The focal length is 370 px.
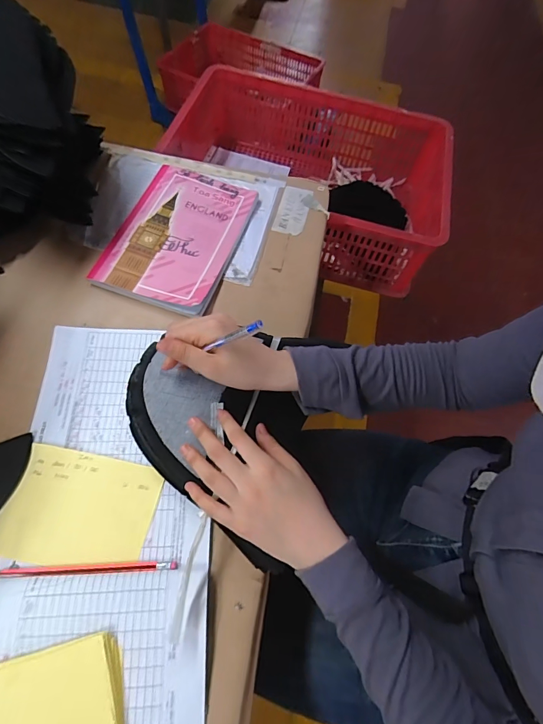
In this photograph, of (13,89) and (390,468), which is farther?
(390,468)

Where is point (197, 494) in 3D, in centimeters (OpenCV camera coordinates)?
(-7.0, 12.5, 35.9)

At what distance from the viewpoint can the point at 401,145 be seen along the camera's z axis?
2.968 ft

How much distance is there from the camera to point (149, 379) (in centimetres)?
39.5

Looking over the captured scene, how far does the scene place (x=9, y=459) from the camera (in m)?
0.412

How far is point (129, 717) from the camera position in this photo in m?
0.336

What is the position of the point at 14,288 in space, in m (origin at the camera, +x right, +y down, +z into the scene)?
(-0.354, -0.102, 0.507)

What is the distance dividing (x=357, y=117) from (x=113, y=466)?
92.3cm

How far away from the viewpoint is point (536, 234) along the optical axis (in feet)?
5.687

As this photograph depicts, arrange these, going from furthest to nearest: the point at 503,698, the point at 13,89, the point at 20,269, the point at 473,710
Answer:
the point at 20,269 → the point at 13,89 → the point at 503,698 → the point at 473,710

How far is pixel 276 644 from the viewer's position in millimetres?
463

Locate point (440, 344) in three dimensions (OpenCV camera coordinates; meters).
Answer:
(0.199, -0.022, 0.442)

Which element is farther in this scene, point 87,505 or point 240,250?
point 240,250

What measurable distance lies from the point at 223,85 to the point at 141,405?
0.848 meters

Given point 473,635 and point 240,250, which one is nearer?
point 473,635

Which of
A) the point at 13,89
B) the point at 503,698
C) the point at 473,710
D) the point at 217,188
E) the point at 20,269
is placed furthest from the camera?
the point at 217,188

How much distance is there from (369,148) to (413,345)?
2.414ft

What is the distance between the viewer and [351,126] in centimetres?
90.3

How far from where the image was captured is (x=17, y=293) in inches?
19.87

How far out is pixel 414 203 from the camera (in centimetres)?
101.3

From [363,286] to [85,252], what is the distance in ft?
1.876

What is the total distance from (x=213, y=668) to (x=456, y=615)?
0.780 ft

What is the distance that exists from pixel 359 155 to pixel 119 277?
768 millimetres
